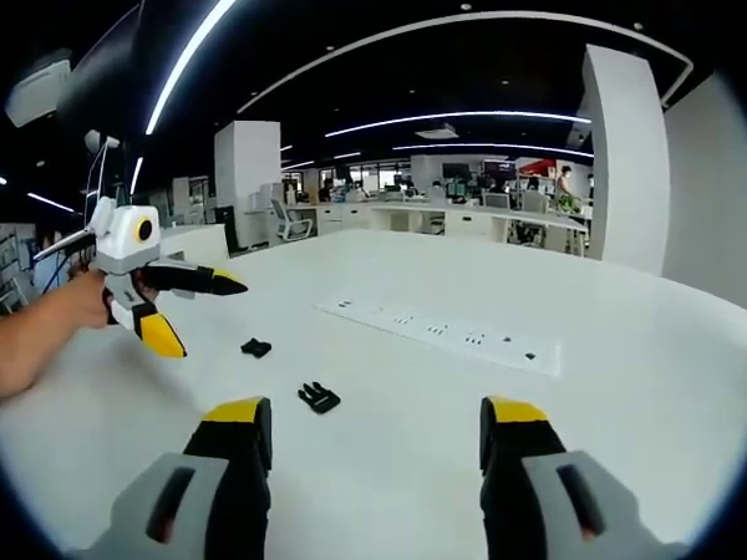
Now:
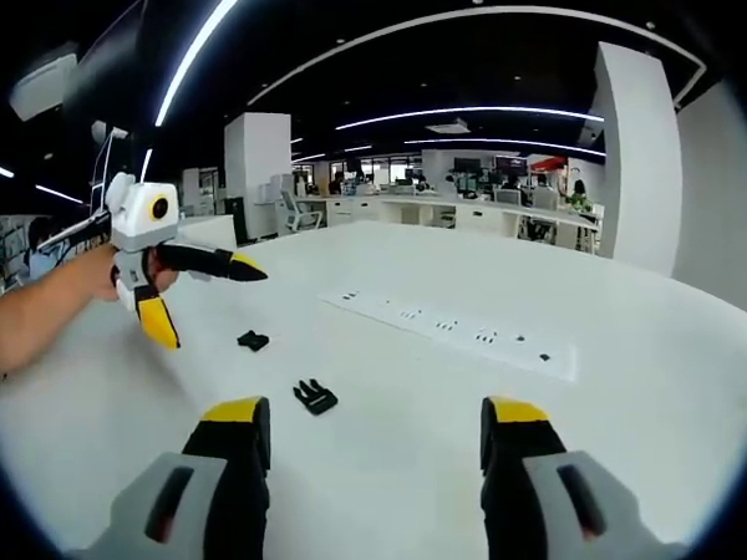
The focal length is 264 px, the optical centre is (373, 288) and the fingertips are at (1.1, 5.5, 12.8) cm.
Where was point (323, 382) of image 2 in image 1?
[325, 384]
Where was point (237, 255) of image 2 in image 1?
[219, 271]
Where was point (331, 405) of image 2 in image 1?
[334, 404]
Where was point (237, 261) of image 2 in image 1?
[219, 277]
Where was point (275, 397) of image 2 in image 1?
[276, 399]
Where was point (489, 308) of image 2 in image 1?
[478, 311]
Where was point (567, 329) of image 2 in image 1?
[554, 329]
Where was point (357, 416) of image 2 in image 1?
[358, 416]
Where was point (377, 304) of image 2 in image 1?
[371, 311]
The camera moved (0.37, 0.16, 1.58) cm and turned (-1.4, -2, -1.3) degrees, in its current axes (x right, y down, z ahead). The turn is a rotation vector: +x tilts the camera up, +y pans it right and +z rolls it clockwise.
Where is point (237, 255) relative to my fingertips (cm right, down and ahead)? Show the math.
Same point in image 1: (219, 271)
Lens distortion: too large to triangulate
Estimated depth ≈ 27.4 cm
Right of the camera ≈ -15.7 cm
Down from the camera ≈ -3.8 cm
From the fingertips = (right, down, depth) - fingertips = (-15.7, -3.8, 27.4) - (1.1, 5.5, 12.8) = (-16.8, -9.3, 14.6) cm
Would the fingertips close on that exact spot? no
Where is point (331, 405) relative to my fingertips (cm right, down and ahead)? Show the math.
Same point in image 1: (334, 404)
Lens distortion: small
With the camera's turn undone = (334, 404) rotated by (1.4, 2, 1.3) degrees = (341, 395)
Parallax in x = 341 - 331 = 10 px
Pixels from centre = 341 - 373 = -32 px
Depth = (focal length · move right - pixels from centre · move ahead) / parallax = (264 · 0.37 - (-32) · 1.58) / 10 = (97.68 - (-50.56)) / 10 = 148.24 / 10 = 14.8 cm
Right of the camera ≈ -2.5 cm
Down from the camera ≈ 7.1 cm
From the fingertips = (right, down, depth) - fingertips = (-2.5, 7.1, 14.8) - (1.1, 5.5, 12.8) = (-3.6, 1.6, 2.0) cm
Would the fingertips close on that exact spot? no
